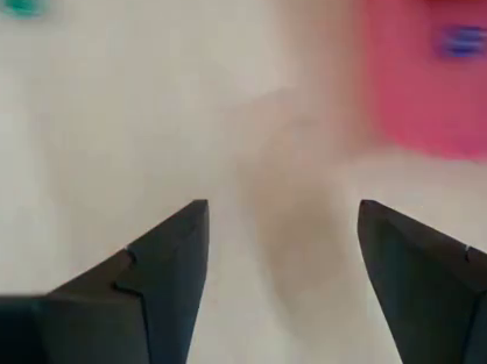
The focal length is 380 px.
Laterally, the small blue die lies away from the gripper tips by 0.098 m right.
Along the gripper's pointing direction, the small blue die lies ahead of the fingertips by 0.102 m.
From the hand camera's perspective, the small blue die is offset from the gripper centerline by 0.044 m up.
